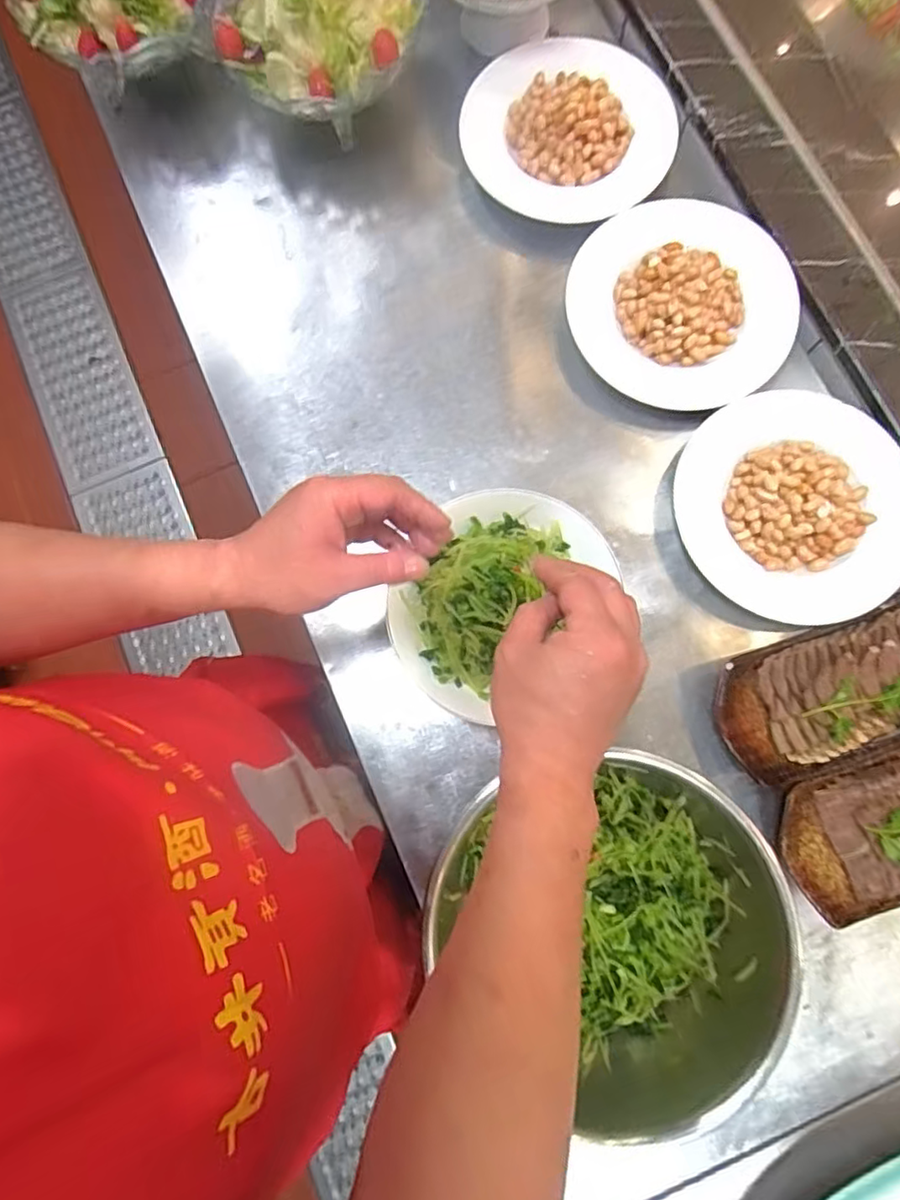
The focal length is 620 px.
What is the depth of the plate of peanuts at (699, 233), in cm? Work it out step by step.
Edges: (564, 304), (801, 304)
True size: about 24.6 cm
Apparent size = 801 - 564 = 237 px
Distance from the camera = focal length * true size / apparent size = 620 * 24.6 / 237 = 64.4 cm
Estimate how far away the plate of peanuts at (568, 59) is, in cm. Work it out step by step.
Edges: (458, 131), (678, 131)
True size: about 24.3 cm
Apparent size = 678 - 458 = 220 px
Distance from the camera = focal length * true size / apparent size = 620 * 24.3 / 220 = 68.5 cm
